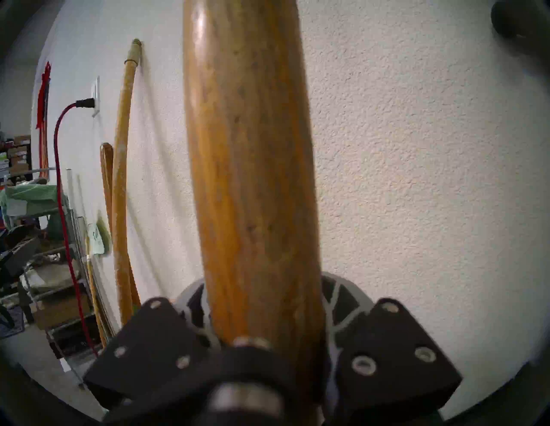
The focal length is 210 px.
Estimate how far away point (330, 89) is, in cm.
22.9
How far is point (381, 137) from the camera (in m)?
0.21
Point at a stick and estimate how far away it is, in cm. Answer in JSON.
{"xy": [123, 273], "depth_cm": 33.1}
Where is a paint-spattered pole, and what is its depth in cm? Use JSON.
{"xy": [247, 108], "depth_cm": 5.8}
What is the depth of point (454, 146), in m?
0.18
